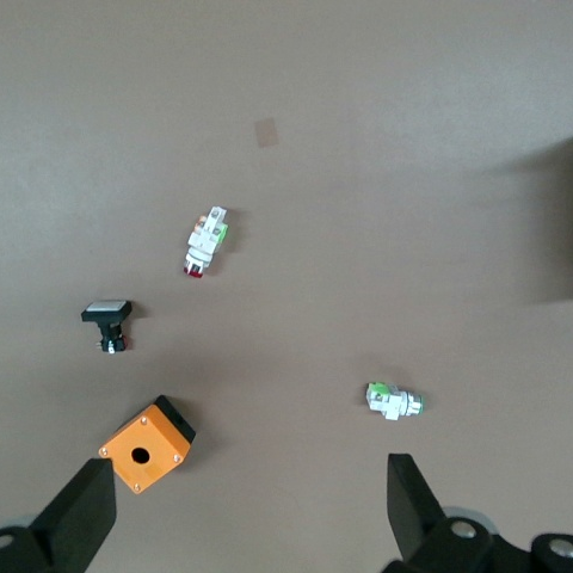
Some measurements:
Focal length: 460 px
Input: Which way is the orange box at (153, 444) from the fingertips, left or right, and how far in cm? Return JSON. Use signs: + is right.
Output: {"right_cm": -14.0}
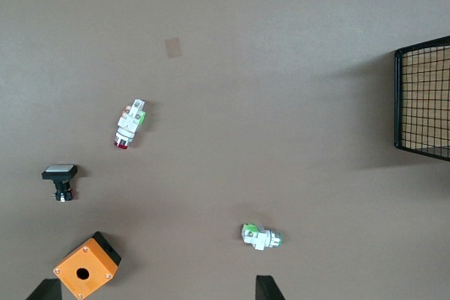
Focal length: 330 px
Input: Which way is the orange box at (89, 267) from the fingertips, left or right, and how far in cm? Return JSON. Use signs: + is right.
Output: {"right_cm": -14.2}
